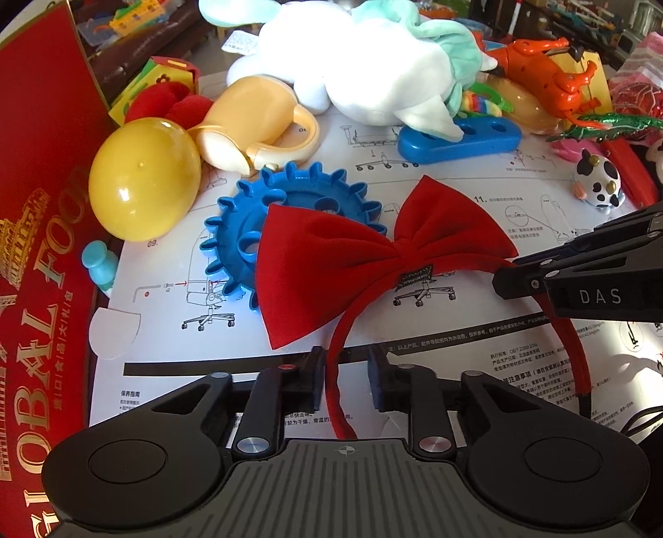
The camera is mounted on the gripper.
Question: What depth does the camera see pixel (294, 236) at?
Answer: around 0.163 m

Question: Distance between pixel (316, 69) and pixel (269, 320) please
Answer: around 0.215 m

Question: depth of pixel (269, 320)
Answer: around 0.161 m

